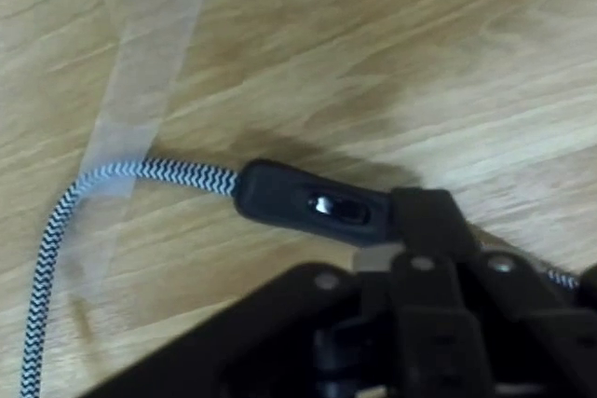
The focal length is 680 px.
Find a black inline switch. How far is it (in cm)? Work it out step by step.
Pixel: (287, 199)
Endpoints: (310, 232), (324, 178)
Size in the image = √((324 - 310)² + (232 - 178)²) = 56 px
True size ≈ 1.6 cm
Depth = focal length · true size / size in the image = 680 · 1.6 / 56 = 19.4 cm
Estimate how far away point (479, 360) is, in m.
0.09
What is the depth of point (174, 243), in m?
0.22
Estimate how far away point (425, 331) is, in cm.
9.9
